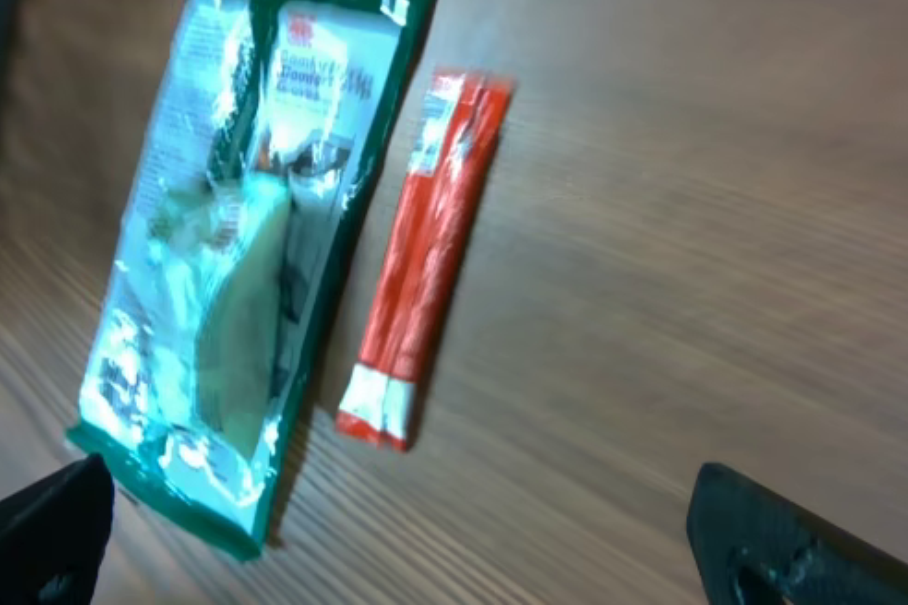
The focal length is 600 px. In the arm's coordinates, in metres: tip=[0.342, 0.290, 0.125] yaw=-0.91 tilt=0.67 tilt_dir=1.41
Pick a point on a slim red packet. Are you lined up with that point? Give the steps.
Slim red packet: pixel (465, 104)
Going straight down, the gripper lands at: (582, 383)
Offset right in the picture ≈ -0.043 m
Offset up in the picture ≈ 0.107 m
Picture right, in the arm's axes = (cos(yaw), sin(yaw)) = (cos(-0.91), sin(-0.91)) = (0.614, -0.790)
Picture up, in the arm's axes = (-sin(yaw), cos(yaw)) = (0.790, 0.614)
Move = offset right * picture right + offset up * picture up = -0.043 * (0.614, -0.790) + 0.107 * (0.790, 0.614) = (0.058, 0.100) m
Goal = tip + move = (0.342, 0.290) + (0.058, 0.100) = (0.400, 0.390) m
Length of the move = sqrt(0.058^2 + 0.100^2) = 0.116 m
Lined up (within 0.02 m)? 0.116 >= 0.02, so no
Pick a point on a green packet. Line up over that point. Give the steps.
Green packet: pixel (305, 15)
Going straight down, the gripper lands at: (582, 383)
Offset right in the picture ≈ -0.119 m
Offset up in the picture ≈ 0.157 m
Picture right, in the arm's axes = (cos(yaw), sin(yaw)) = (cos(-0.91), sin(-0.91)) = (0.614, -0.790)
Picture up, in the arm's axes = (-sin(yaw), cos(yaw)) = (0.790, 0.614)
Move = offset right * picture right + offset up * picture up = -0.119 * (0.614, -0.790) + 0.157 * (0.790, 0.614) = (0.051, 0.190) m
Goal = tip + move = (0.342, 0.290) + (0.051, 0.190) = (0.393, 0.480) m
Length of the move = sqrt(0.051^2 + 0.190^2) = 0.197 m
Already lined up (within 0.02 m)? 0.197 >= 0.02, so no
